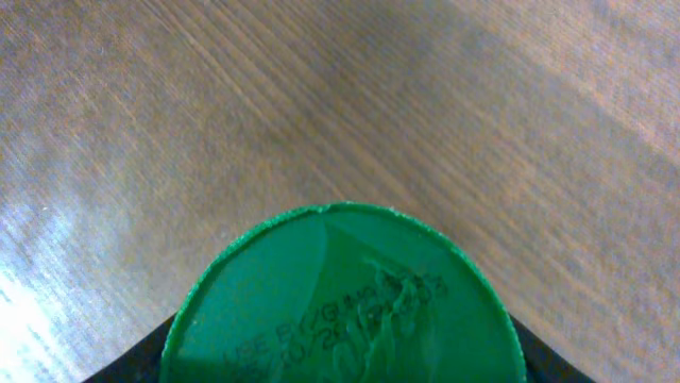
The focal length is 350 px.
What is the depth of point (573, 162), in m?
0.146
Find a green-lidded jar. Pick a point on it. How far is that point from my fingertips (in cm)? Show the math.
Where the fingertips would meet: at (336, 317), depth ≈ 9.5 cm
Green-lidded jar: at (341, 297), depth ≈ 6.4 cm
Ahead = object depth - fingertip depth = 6.4 - 9.5 = -3.1 cm
Right of the fingertips ≈ 0.1 cm
Down from the fingertips ≈ -1.5 cm
Distance = √(ahead² + right² + down²) = √((-3.1)² + 0.1² + (-1.5)²) = 3.4 cm
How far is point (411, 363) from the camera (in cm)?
6.1
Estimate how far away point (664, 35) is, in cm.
15.2
